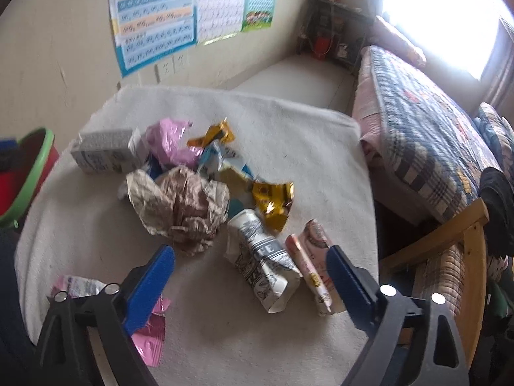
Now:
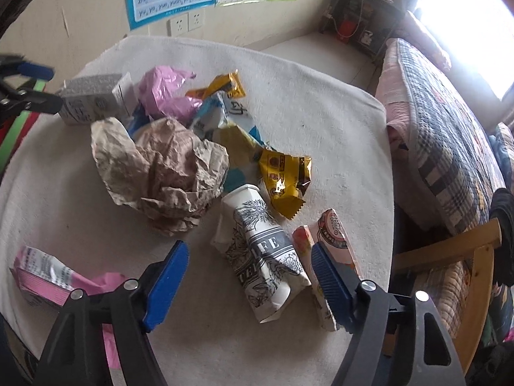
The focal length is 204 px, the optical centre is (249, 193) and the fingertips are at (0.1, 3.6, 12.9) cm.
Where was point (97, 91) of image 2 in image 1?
[114, 146]
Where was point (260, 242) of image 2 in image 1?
[259, 249]
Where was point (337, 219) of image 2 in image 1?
[318, 226]
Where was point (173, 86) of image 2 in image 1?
[176, 137]
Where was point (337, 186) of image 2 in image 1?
[319, 201]
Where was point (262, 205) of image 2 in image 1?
[258, 223]
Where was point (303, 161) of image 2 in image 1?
[286, 187]
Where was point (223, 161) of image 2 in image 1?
[226, 195]
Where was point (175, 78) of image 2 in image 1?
[176, 129]
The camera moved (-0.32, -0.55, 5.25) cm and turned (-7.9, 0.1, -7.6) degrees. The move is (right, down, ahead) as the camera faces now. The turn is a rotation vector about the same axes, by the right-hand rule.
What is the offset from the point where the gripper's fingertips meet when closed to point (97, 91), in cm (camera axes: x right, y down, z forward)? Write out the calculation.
In image 1: (114, 146)
Lens distortion: too large to triangulate
Depth by eye ≈ 14.6 cm
Right of the camera ≈ -15.6 cm
Down from the camera ≈ -10.4 cm
Offset = (right, down, depth) − fingertips = (-15.6, -10.4, 14.6) − (0.1, 3.6, 12.9) = (-15.7, -14.0, 1.7) cm
Between the fingers? no
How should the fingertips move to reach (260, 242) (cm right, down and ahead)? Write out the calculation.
In image 1: (259, 249)
Lens distortion: small
Without the rotation = (259, 249) rotated by (7.9, -0.1, 7.6) degrees = (253, 221)
Disparity in y = 221 − 242 = -21 px
Pixels from centre = 221 − 193 = 28 px
Depth = (focal length × move down − pixels from centre × move ahead) / disparity = (204 × (-0.55) − 28 × 5.25) / (-21) = (-112.2 − 147) / (-21) = -259.2 / (-21) = 12.3 cm
Right of the camera = (x − centre x) × depth / focal length = (260 − 249) × 12.3 / 204 = 0.7 cm
Down from the camera = (y − centre y) × depth / focal length = (242 − 193) × 12.3 / 204 = 3.0 cm
Offset = (right, down, depth) − fingertips = (0.7, 3.0, 12.3) − (0.1, 3.6, 12.9) = (0.6, -0.6, -0.6) cm
Between the fingers? yes
